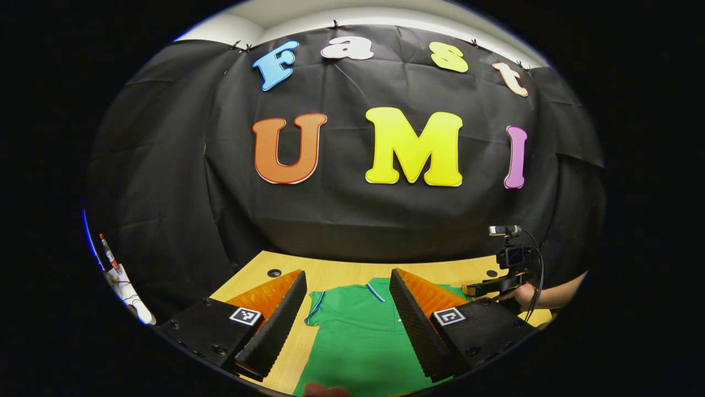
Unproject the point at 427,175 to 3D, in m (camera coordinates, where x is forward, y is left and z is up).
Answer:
(0.530, -0.244, 0.099)

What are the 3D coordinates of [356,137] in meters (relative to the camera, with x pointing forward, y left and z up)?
(0.534, -0.011, 0.238)

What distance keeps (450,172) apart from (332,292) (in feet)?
1.867

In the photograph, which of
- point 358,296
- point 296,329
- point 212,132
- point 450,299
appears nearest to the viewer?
point 450,299

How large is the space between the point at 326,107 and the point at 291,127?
0.487 feet

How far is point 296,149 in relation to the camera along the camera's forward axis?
0.563 metres

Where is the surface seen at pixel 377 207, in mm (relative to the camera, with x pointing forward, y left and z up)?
(570, -79, -17)

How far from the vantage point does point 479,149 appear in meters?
0.482

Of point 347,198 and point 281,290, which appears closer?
point 281,290

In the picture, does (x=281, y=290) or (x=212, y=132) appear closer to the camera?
(x=281, y=290)

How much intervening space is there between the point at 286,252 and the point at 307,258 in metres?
0.098

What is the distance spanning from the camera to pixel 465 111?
46.6cm

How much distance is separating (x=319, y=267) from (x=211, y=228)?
49.5cm

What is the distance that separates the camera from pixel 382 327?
0.316 metres

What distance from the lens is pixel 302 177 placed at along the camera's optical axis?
1.896 ft

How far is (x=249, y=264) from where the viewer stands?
0.547 m

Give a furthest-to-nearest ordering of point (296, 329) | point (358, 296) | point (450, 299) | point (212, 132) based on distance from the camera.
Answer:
1. point (212, 132)
2. point (358, 296)
3. point (296, 329)
4. point (450, 299)

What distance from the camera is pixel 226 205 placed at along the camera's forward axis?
0.609 meters

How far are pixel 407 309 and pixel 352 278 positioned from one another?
0.482 m

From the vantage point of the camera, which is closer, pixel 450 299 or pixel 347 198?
pixel 450 299

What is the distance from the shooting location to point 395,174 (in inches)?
21.38

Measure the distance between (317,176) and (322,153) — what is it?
8.9cm

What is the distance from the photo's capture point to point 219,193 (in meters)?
0.583
